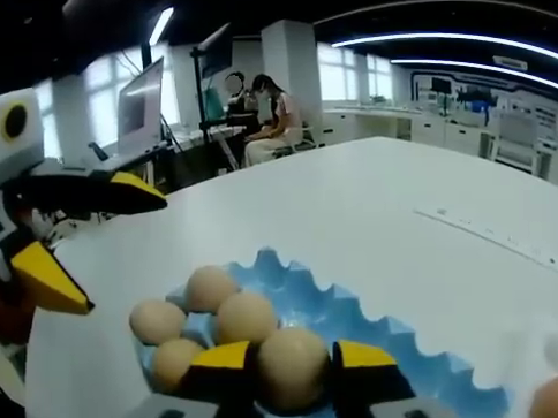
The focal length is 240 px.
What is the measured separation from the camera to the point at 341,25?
3748 millimetres

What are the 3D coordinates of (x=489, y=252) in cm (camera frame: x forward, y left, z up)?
(20.7, -25.3, -4.6)

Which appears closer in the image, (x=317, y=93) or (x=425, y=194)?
(x=425, y=194)

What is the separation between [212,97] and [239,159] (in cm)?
71.3

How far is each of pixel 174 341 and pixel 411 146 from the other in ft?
2.972

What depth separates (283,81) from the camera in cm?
372.0

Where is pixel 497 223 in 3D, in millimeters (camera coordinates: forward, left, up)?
(258, -332, -13)

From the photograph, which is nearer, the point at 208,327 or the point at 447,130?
the point at 208,327

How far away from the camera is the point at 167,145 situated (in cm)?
60.7

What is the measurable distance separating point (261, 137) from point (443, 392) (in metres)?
2.214

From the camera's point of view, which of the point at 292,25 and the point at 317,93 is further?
the point at 317,93

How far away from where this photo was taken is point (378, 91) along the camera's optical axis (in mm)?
5460

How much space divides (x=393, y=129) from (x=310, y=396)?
3702 mm

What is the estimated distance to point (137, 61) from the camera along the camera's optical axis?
9.975ft

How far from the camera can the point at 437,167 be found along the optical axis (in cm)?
52.7

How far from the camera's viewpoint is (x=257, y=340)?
11.8cm

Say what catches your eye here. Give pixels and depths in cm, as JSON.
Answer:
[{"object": "smooth tan egg", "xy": [292, 367], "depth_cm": 9.0}, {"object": "blue egg tray", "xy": [383, 337], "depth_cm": 12.4}]

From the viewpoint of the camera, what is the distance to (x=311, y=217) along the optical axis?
0.341 meters
